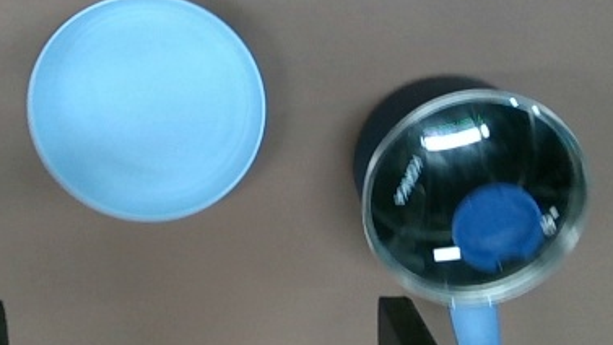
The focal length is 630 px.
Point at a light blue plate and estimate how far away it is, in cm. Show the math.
Pixel: (145, 90)
Opposite edges: (28, 107), (264, 107)
Apparent size = 264 - 28 = 236 px
True size ≈ 19.7 cm
Depth = focal length · true size / apparent size = 630 · 19.7 / 236 = 52.6 cm
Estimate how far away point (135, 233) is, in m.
0.58
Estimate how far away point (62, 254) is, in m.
0.58
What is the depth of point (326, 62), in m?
0.54
